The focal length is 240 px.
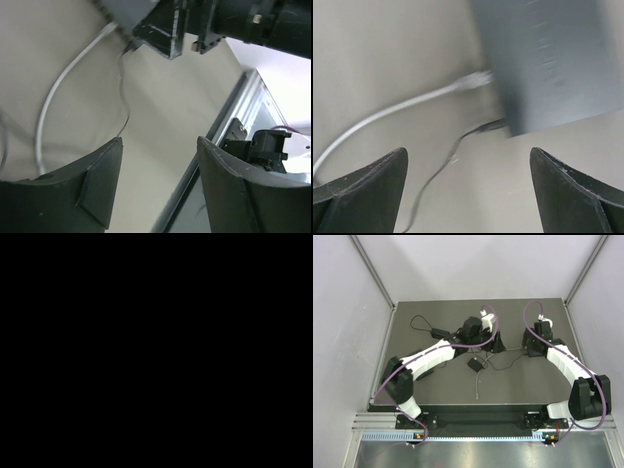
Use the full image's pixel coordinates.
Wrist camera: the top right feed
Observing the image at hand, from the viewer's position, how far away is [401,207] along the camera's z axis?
0.271m

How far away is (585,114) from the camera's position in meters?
0.213

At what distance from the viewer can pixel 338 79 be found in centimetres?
26.2

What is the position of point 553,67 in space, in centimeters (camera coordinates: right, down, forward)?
(7.4, -4.2, 20.8)

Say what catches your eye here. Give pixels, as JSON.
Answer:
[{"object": "grey switch", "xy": [543, 50]}, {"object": "thin black wire", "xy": [488, 126]}]

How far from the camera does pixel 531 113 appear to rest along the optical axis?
0.708ft

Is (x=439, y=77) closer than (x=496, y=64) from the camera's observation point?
No

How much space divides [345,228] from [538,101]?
177mm

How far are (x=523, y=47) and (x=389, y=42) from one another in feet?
0.437

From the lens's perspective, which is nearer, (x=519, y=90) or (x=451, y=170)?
(x=519, y=90)

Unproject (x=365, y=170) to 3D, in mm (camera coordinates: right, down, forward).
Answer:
(-44, 23, 103)

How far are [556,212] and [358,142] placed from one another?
0.230 meters

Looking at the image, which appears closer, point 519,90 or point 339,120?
point 519,90

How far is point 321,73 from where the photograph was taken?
0.865ft

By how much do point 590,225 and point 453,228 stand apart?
219 mm

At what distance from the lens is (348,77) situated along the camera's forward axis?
0.259 meters

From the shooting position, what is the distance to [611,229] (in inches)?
2.42

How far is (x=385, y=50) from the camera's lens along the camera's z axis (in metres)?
0.249
